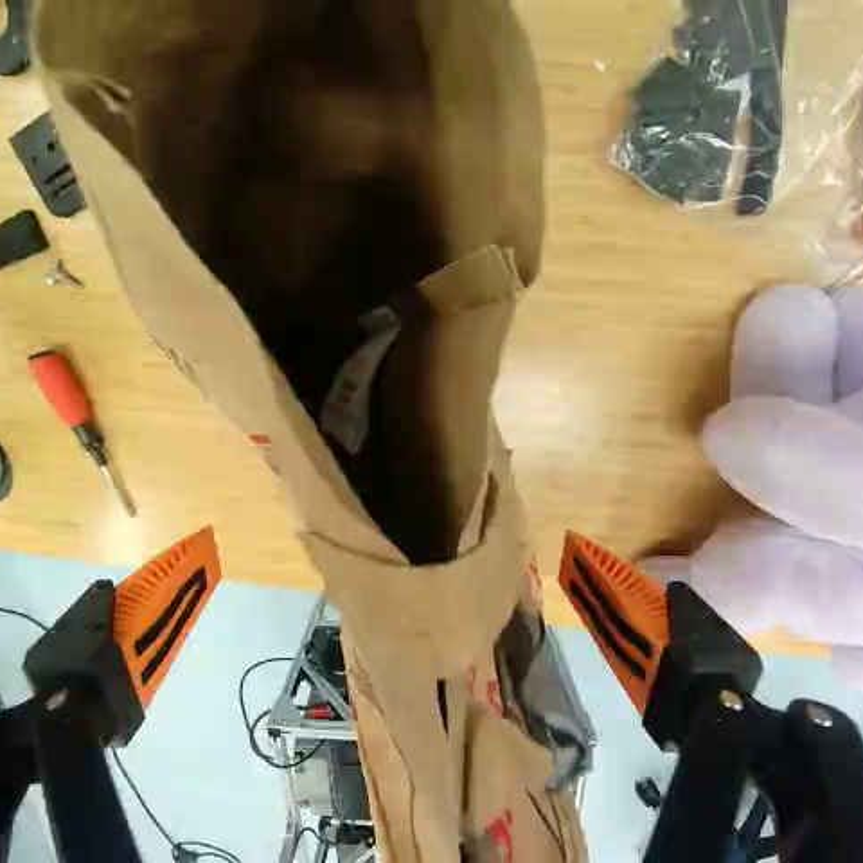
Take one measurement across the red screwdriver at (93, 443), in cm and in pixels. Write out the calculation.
True span ~ 16.9 cm
Edges: (42, 353), (134, 514)
Apparent span = sqrt((134 - 42)**2 + (514 - 353)**2) = 185 px
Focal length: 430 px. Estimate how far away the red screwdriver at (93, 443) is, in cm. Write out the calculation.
Distance from the camera = focal length * true span / apparent span = 430 * 16.9 / 185 = 39.3 cm
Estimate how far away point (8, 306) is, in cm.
37.5
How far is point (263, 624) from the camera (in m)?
1.364
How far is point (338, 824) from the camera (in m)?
0.946
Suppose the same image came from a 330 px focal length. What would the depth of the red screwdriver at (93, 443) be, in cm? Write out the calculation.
Distance from the camera = focal length * true span / apparent span = 330 * 16.9 / 185 = 30.1 cm
